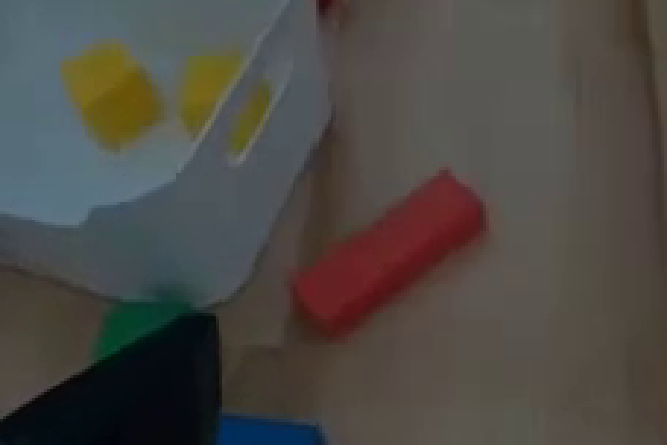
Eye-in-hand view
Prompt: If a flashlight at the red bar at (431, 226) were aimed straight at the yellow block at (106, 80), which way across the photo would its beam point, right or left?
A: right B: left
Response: B: left

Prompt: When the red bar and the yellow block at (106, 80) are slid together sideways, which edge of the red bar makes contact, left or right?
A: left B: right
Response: A: left

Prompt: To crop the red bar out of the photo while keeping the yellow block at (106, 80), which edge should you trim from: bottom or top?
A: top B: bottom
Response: B: bottom

